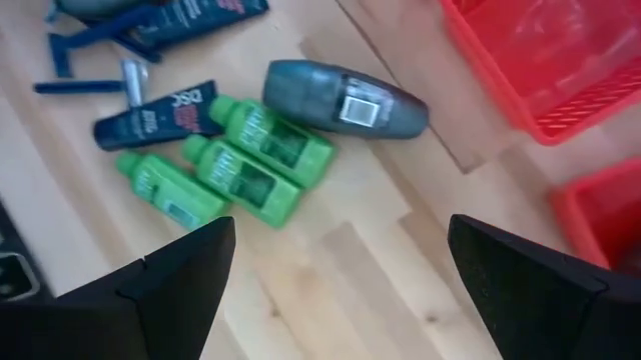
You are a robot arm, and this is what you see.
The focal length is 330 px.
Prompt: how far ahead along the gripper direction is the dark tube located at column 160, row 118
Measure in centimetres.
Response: 16.4

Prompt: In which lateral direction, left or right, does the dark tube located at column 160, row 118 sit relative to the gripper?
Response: left

